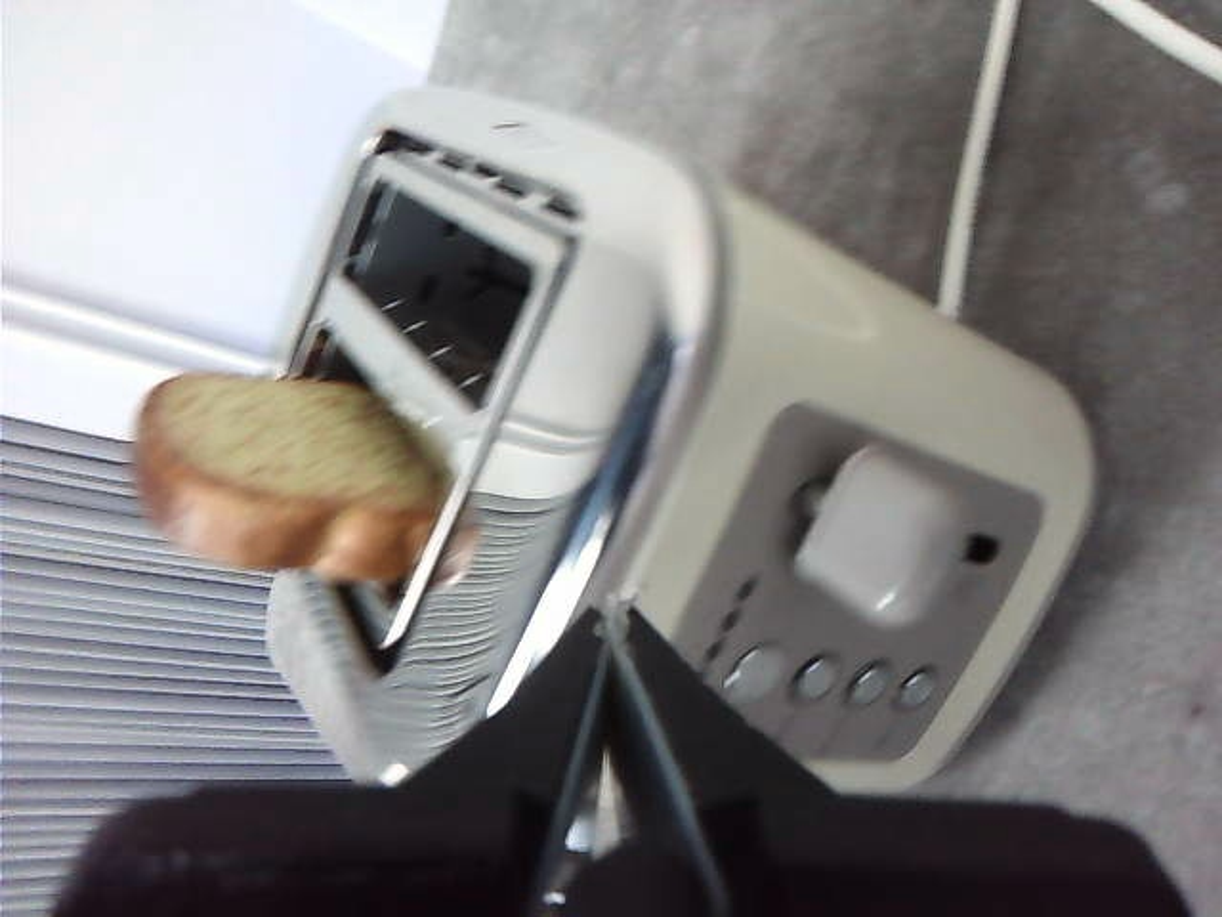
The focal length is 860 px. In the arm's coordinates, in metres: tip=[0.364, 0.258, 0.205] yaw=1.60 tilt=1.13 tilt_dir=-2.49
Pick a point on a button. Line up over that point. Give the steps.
Button: at (879, 537)
Spot straight below the gripper: (1137, 743)
Offset right in the image: about 0.015 m (as if seen from straight overhead; perspective puts the point's pixel left of the landing spot)
Offset up in the image: about 0.023 m
Image right, in the arm's axes = (cos(yaw), sin(yaw)) = (cos(1.60), sin(1.60)) = (-0.029, 1.000)
Image up, in the arm's axes = (-sin(yaw), cos(yaw)) = (-1.000, -0.029)
Move = offset right * image right + offset up * image up = 0.015 * (-0.029, 1.000) + 0.023 * (-1.000, -0.029) = (-0.023, 0.014) m
Target = tip + move = (0.364, 0.258) + (-0.023, 0.014) = (0.341, 0.272) m
Length of the move = sqrt((-0.023)^2 + 0.014^2) = 0.027 m
Lined up to begin with (within 0.02 m)? 0.027 >= 0.02, so no
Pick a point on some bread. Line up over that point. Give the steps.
Bread: at (289, 470)
Spot straight below the gripper: (1137, 743)
Offset right in the image: about -0.108 m
Offset up in the image: about 0.057 m
Image right, in the arm's axes = (cos(yaw), sin(yaw)) = (cos(1.60), sin(1.60)) = (-0.029, 1.000)
Image up, in the arm's axes = (-sin(yaw), cos(yaw)) = (-1.000, -0.029)
Move = offset right * image right + offset up * image up = -0.108 * (-0.029, 1.000) + 0.057 * (-1.000, -0.029) = (-0.054, -0.110) m
Target = tip + move = (0.364, 0.258) + (-0.054, -0.110) = (0.310, 0.148) m
Length of the move = sqrt((-0.054)^2 + (-0.110)^2) = 0.123 m
Lined up to begin with (within 0.02 m)? 0.123 >= 0.02, so no
